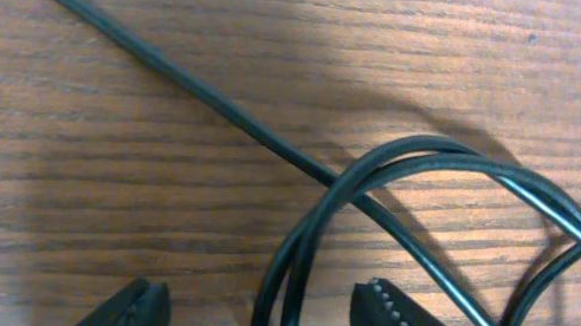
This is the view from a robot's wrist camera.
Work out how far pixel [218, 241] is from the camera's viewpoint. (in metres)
Its depth is about 0.108 metres.
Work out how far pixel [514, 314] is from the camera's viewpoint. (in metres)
Its depth is about 0.140 metres.
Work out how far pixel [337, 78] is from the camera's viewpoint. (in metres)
Its depth is about 0.124 metres.
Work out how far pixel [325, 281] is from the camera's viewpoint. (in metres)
Its depth is about 0.118 metres.
